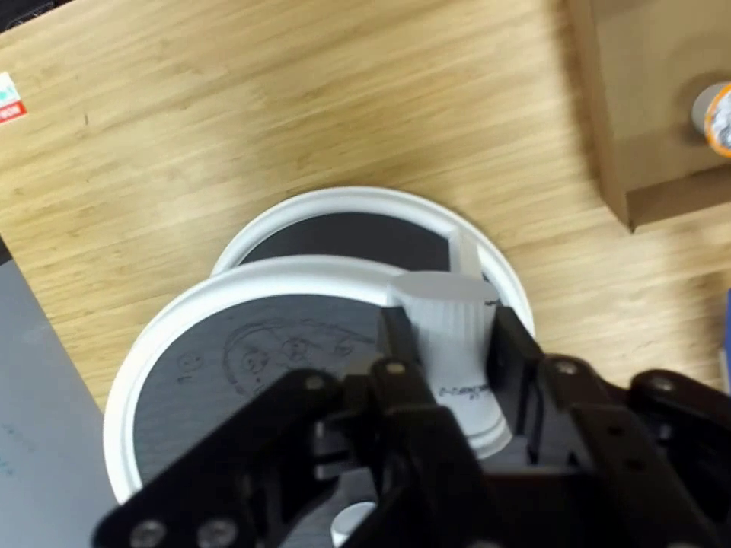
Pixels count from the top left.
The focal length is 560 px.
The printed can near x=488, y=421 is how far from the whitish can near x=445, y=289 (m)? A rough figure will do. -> 0.04
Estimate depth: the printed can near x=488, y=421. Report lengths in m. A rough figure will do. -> 0.16
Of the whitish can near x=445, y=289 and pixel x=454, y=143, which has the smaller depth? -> whitish can near x=445, y=289
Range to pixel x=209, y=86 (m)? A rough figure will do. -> 0.45
